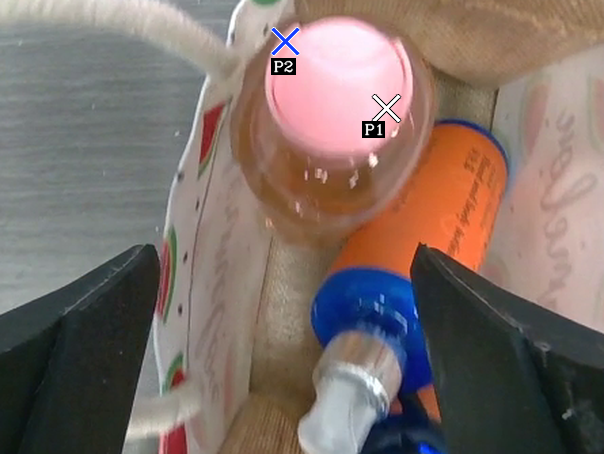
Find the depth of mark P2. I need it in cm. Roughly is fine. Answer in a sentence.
The z-distance from the camera to mark P2 is 11 cm.
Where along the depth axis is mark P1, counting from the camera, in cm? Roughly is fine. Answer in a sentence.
From the viewpoint of this photo, mark P1 is 11 cm away.
